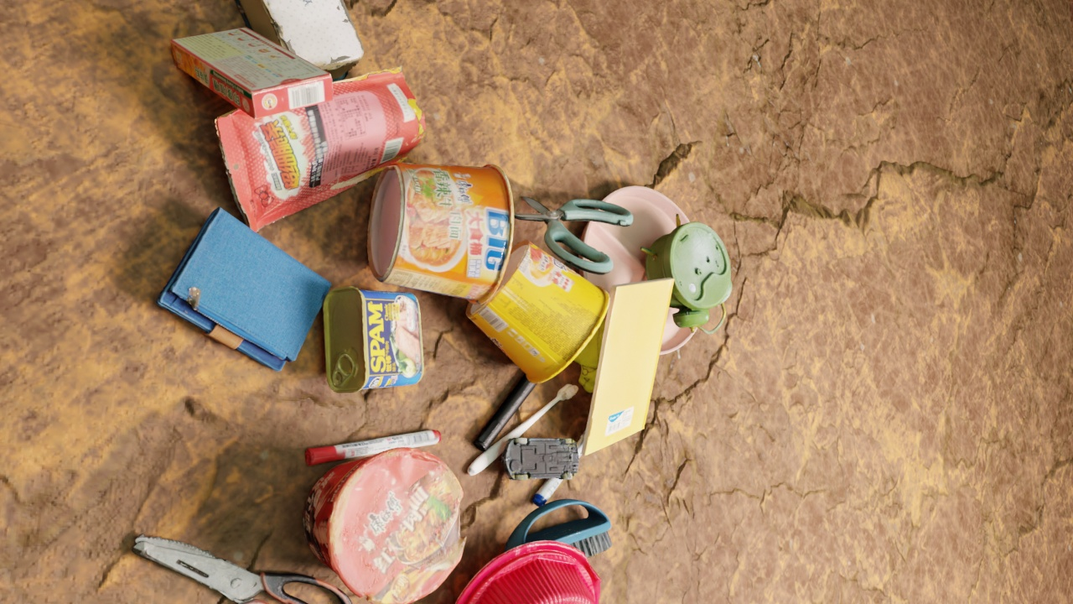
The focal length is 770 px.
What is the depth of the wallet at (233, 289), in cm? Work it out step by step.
Opposite edges: (185, 253), (309, 329)
Real span across the line of sight ≈ 13.6 cm
Span in the image = √((309 - 185)² + (329 - 253)²) = 145 px
Depth = focal length · real span / span in the image = 770 · 13.6 / 145 = 72.2 cm
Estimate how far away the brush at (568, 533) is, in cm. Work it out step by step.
Opposite edges: (509, 536), (611, 544)
Real span across the line of sight ≈ 11.7 cm
Span in the image = √((611 - 509)² + (544 - 536)²) = 102 px
Depth = focal length · real span / span in the image = 770 · 11.7 / 102 = 88.3 cm
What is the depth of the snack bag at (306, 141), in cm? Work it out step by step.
Opposite edges: (228, 179), (413, 94)
Real span across the line of sight ≈ 20.1 cm
Span in the image = √((413 - 228)² + (179 - 94)²) = 204 px
Depth = focal length · real span / span in the image = 770 · 20.1 / 204 = 75.9 cm
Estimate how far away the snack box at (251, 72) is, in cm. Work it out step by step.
Opposite edges: (171, 41), (331, 98)
Real span across the line of sight ≈ 15.4 cm
Span in the image = √((331 - 171)² + (98 - 41)²) = 170 px
Depth = focal length · real span / span in the image = 770 · 15.4 / 170 = 69.8 cm
